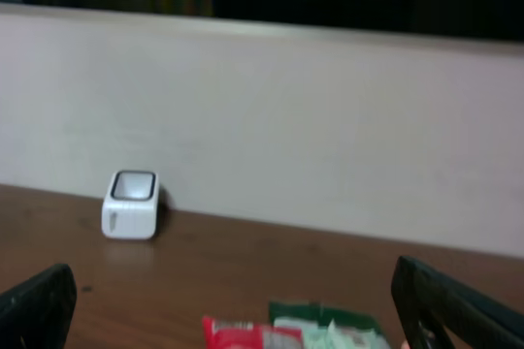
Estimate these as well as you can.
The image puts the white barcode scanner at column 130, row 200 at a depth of 525 millimetres.
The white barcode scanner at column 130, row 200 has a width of 87 millimetres.
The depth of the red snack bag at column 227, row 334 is 314 millimetres.
